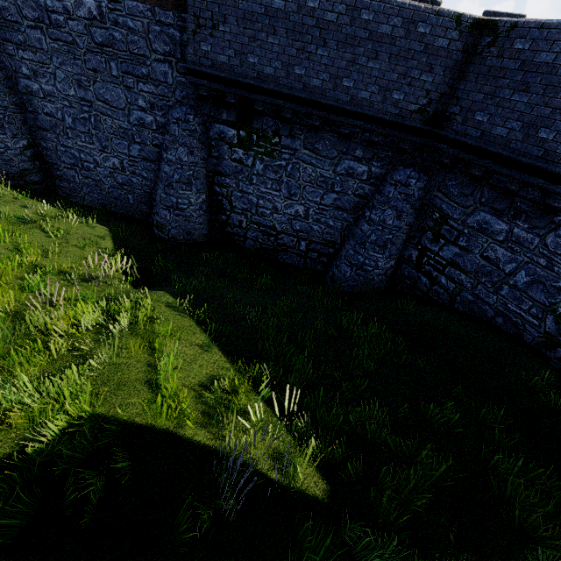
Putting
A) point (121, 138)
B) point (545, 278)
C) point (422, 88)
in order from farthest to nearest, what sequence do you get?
1. point (121, 138)
2. point (422, 88)
3. point (545, 278)

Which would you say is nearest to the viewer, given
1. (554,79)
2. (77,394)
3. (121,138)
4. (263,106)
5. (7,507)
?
(7,507)

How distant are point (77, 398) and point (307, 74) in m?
9.96

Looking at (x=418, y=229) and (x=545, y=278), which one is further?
(x=418, y=229)

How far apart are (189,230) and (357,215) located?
6873mm

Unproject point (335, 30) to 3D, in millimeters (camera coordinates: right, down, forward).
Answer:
(1524, -6960, 7801)

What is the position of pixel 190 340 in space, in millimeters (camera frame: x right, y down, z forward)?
(-2070, 1383, 6461)

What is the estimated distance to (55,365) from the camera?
202 inches

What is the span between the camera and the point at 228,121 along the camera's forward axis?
33.7 ft

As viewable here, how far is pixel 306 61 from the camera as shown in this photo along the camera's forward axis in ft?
27.4

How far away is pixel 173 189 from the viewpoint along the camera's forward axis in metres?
11.0

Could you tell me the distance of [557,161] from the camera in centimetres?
638

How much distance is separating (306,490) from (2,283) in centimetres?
859

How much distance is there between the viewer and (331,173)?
34.1 ft

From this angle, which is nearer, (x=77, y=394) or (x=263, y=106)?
(x=77, y=394)

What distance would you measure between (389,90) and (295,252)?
6680mm

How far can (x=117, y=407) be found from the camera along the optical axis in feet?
14.9

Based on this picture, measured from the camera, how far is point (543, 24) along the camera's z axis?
6.18 m

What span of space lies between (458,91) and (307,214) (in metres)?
5.91

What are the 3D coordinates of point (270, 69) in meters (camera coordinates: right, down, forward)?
(-0.31, -6.52, 8.68)

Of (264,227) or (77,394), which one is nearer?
(77,394)

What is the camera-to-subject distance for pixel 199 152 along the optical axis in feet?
35.2

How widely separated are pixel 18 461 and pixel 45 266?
6737 millimetres
